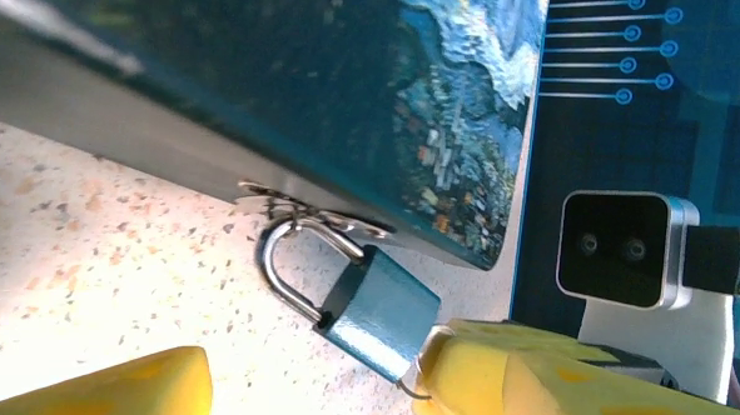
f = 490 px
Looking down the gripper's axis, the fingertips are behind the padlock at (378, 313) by 1.8 cm.
